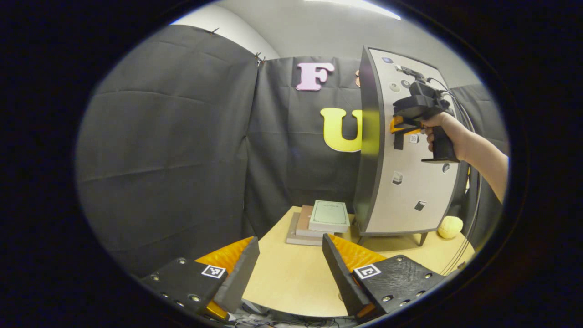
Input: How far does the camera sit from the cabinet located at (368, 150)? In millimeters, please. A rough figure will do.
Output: Approx. 555 mm.
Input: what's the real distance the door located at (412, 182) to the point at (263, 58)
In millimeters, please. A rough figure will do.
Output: Approx. 1567 mm.
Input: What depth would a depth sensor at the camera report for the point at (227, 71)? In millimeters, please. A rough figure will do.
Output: Approx. 750 mm.
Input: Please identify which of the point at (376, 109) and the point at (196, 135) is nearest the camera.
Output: The point at (376, 109).
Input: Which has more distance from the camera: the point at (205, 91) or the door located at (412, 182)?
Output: The point at (205, 91).
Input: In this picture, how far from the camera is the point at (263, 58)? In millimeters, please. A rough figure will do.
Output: Approx. 1026 mm.
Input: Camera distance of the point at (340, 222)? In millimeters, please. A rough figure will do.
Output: Approx. 578 mm.
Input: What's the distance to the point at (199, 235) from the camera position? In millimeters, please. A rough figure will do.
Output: Approx. 688 mm.
